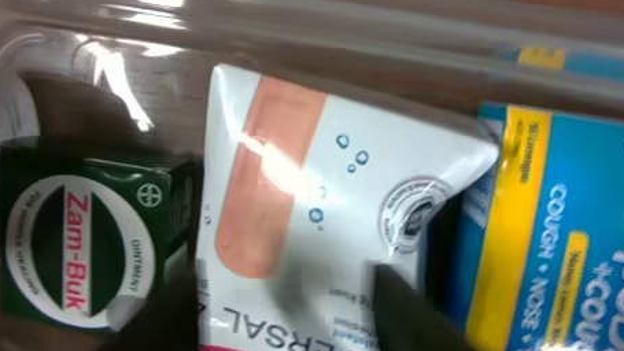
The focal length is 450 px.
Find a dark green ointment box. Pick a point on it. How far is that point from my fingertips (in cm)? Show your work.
Where the fingertips would meet: pixel (296, 281), depth: about 9.5 cm
Dark green ointment box: pixel (96, 206), depth: about 14.7 cm
Forward = object depth - fingertip depth = 14.7 - 9.5 = 5.2 cm
Right of the fingertips: about -6.7 cm
Down from the fingertips: about -0.5 cm
Distance = sqrt(forward^2 + right^2 + down^2) = sqrt(5.2^2 + (-6.7)^2 + (-0.5)^2) = 8.5 cm
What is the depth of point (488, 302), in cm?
12.7
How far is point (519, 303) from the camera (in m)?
0.126
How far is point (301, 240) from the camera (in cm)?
11.5
